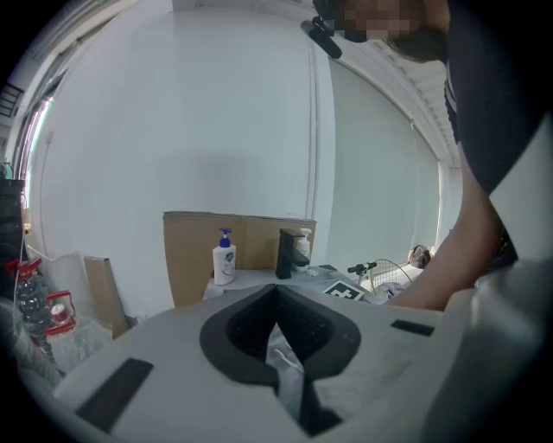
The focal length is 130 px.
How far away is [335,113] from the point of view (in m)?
0.741

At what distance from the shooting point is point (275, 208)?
0.530 meters

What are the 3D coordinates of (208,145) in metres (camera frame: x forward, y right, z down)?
(0.430, -0.259, -0.293)

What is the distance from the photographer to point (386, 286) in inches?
28.86

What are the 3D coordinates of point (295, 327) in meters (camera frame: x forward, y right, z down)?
(0.079, 0.014, 0.077)

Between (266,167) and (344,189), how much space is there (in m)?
0.606

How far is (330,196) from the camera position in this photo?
22.37 inches

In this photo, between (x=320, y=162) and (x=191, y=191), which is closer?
(x=191, y=191)

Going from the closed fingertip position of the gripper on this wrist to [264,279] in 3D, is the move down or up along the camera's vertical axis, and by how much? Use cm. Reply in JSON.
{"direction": "down", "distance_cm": 14.2}

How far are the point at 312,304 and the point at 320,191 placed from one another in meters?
0.543

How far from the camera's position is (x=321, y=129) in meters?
0.520

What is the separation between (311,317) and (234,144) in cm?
56.3

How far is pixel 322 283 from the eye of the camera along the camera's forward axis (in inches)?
16.88

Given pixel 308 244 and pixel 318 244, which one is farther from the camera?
pixel 318 244

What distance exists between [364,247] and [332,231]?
415 millimetres

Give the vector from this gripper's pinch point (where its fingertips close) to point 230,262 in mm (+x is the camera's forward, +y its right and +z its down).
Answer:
(258, -144, 68)

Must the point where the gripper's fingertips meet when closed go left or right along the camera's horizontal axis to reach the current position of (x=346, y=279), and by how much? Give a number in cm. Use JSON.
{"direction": "right", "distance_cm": 26.3}

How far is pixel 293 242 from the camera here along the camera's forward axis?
0.421m

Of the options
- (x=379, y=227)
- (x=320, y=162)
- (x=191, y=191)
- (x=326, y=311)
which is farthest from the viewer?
(x=379, y=227)

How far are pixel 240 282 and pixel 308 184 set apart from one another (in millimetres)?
471

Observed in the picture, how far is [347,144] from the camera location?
796 millimetres

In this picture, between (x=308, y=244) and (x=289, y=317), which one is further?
(x=308, y=244)

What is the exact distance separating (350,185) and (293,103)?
644mm

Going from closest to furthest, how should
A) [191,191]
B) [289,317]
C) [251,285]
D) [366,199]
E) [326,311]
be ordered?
1. [326,311]
2. [289,317]
3. [251,285]
4. [191,191]
5. [366,199]

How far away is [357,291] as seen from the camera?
0.362 metres

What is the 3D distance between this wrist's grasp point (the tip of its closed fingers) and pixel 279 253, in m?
0.339

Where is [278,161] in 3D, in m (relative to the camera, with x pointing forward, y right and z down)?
(0.513, 0.011, -0.251)
